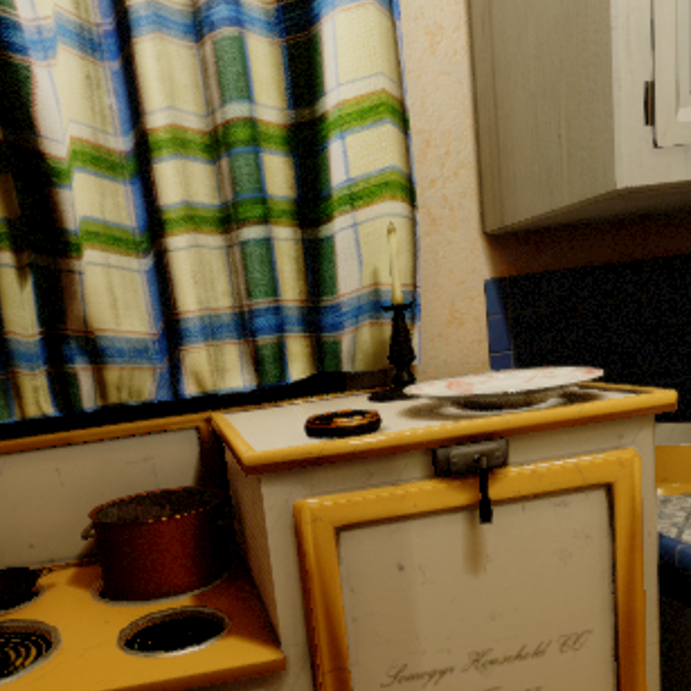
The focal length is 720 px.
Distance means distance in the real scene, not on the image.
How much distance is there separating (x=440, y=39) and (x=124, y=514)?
1182 mm

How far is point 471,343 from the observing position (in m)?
1.70

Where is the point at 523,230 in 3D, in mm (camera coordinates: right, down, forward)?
(374, -231, 1695)

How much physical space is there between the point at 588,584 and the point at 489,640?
0.55ft

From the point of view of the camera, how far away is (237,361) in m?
1.49

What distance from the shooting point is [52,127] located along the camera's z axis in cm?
133

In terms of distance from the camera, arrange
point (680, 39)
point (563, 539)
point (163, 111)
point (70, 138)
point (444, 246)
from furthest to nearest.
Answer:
point (444, 246) > point (163, 111) > point (70, 138) > point (680, 39) > point (563, 539)

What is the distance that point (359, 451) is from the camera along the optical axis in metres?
0.95

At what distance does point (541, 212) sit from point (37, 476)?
3.64ft

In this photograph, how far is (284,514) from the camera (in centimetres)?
94

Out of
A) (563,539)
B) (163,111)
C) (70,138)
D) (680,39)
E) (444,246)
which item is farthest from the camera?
(444,246)

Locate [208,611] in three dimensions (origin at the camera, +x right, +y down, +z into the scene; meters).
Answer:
(-0.22, 0.43, 1.10)

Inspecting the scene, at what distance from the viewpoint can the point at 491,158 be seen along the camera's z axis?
163 centimetres

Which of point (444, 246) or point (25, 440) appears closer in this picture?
point (25, 440)

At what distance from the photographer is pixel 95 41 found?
146cm

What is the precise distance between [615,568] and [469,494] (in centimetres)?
26

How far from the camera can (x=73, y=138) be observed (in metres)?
1.36

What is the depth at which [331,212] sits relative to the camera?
149cm

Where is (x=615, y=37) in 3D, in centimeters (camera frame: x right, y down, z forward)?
(39, -44, 124)

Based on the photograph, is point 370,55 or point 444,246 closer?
point 370,55

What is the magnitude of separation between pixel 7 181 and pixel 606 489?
3.98ft

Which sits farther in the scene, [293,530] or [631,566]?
[631,566]

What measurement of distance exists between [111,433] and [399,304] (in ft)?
2.06
